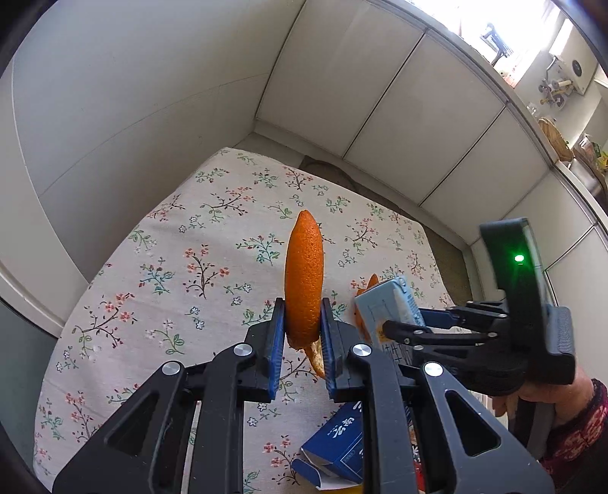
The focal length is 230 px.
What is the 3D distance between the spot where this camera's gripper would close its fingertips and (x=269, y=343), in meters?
0.052

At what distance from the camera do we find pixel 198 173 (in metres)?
0.312

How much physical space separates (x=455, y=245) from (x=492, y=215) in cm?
26.5

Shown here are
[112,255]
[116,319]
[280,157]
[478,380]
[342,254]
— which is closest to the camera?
[478,380]

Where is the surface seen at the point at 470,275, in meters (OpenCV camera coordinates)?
(0.849, 0.135, 0.966)

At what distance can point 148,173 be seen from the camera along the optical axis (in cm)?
38.3

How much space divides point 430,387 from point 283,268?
222mm

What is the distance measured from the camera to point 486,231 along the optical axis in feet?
0.325

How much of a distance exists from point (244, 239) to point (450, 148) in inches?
33.96

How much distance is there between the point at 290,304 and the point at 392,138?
86.5 cm

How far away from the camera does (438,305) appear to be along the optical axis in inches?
13.94

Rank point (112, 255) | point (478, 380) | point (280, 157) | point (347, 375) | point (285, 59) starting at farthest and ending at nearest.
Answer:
point (280, 157) → point (285, 59) → point (112, 255) → point (478, 380) → point (347, 375)

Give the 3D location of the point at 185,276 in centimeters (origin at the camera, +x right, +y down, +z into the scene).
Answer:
(-12.3, 2.9, 22.1)

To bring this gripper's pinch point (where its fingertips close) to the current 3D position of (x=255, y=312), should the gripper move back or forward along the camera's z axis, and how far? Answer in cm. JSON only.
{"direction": "forward", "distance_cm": 10.1}

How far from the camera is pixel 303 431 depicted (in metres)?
0.176

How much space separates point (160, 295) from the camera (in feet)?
0.650

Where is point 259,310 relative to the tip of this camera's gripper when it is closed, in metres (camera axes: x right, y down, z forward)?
(-0.046, 0.029, 0.105)

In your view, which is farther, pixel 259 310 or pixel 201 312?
pixel 259 310

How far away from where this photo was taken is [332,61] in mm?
607

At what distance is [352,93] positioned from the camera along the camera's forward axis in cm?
68.1

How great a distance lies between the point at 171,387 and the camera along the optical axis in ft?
0.174

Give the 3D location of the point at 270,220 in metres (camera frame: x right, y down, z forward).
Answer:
(-0.043, -0.037, 0.303)

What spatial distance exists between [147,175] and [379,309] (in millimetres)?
475

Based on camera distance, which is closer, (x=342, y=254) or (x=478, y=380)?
(x=478, y=380)

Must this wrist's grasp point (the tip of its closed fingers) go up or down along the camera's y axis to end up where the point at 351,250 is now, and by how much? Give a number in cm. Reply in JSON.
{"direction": "up", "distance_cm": 3.2}

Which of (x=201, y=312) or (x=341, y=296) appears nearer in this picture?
(x=201, y=312)

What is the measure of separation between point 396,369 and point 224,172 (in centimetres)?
33.9
